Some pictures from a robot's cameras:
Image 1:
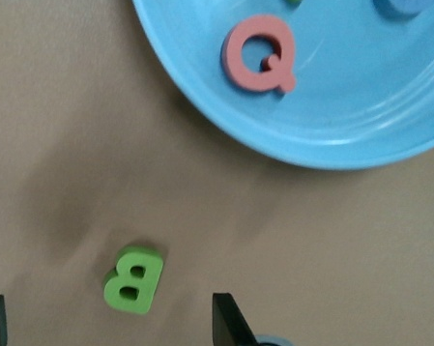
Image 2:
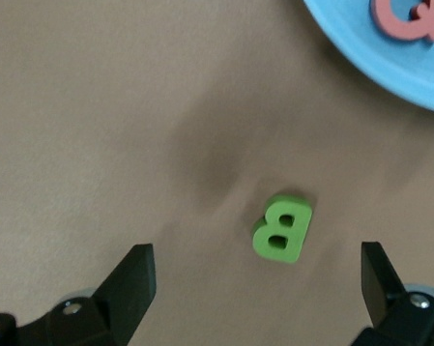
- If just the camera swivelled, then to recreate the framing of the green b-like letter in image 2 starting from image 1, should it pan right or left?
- left
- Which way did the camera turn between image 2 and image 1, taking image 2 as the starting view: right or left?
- right
